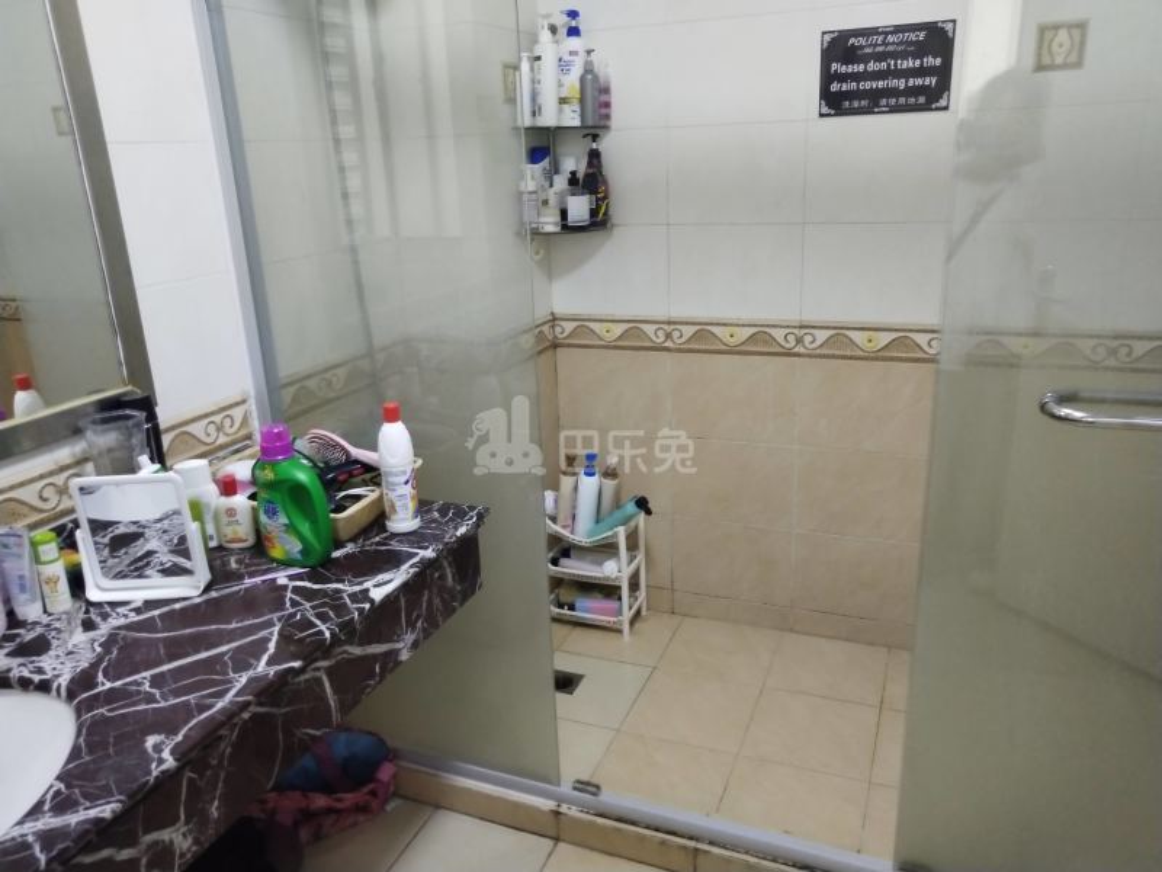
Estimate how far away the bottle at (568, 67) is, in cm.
262.8
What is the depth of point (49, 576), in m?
1.555
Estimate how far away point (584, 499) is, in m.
2.820
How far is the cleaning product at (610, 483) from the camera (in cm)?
289.3
